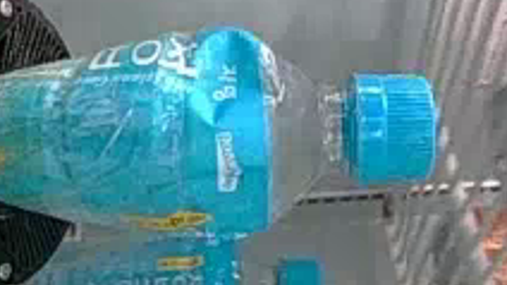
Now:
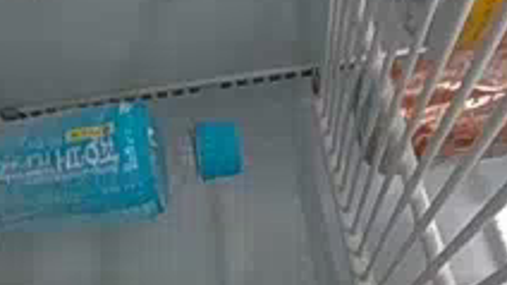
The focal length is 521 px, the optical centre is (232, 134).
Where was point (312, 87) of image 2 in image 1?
[382, 208]
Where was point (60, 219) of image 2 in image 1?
out of view
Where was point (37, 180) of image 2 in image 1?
out of view
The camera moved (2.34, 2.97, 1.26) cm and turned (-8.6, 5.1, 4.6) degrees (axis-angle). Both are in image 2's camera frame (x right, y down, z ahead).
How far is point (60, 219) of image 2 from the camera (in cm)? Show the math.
In image 1: out of view, so can't triangulate
Estimated depth: about 26.5 cm
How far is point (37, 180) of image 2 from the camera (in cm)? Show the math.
In image 1: out of view, so can't triangulate
Estimated depth: about 25.4 cm
